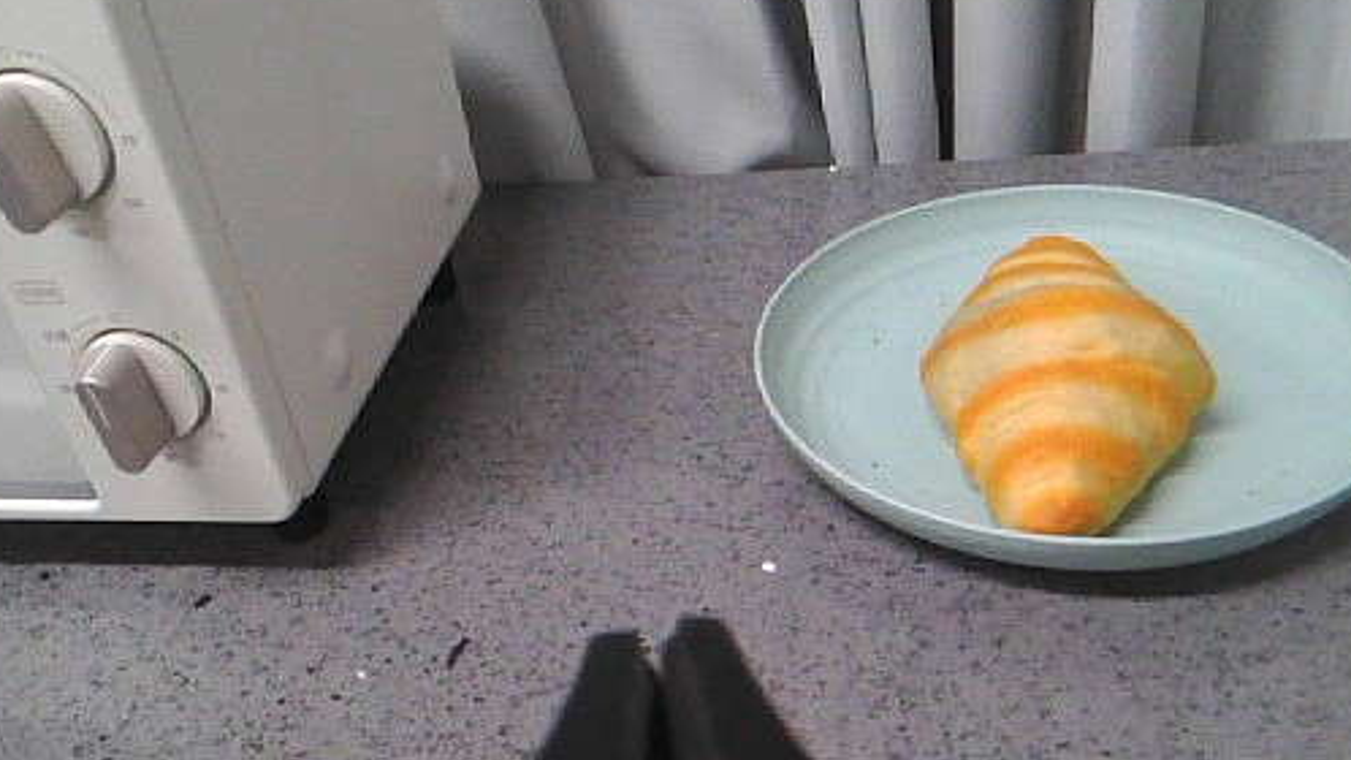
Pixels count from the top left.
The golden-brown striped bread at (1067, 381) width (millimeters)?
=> 80
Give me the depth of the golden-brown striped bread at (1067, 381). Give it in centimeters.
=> 37.9
